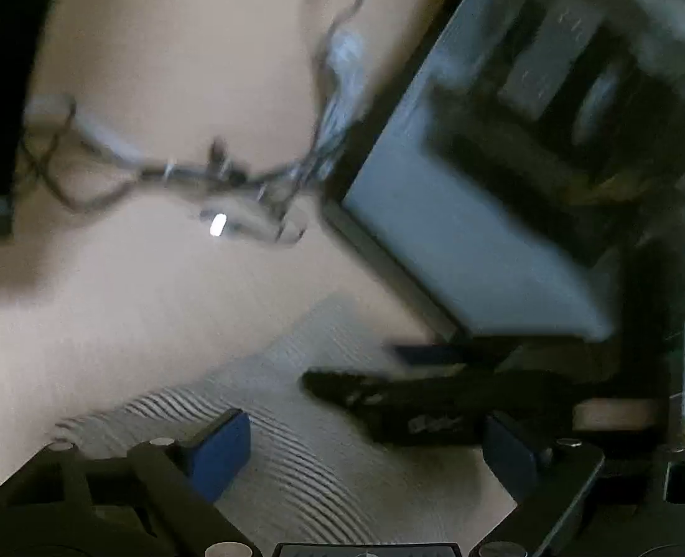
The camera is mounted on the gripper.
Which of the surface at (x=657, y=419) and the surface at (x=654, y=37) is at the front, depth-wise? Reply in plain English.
The surface at (x=657, y=419), I think.
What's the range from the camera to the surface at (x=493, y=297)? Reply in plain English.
That's 15 inches.
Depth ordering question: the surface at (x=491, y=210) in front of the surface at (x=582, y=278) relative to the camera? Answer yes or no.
No
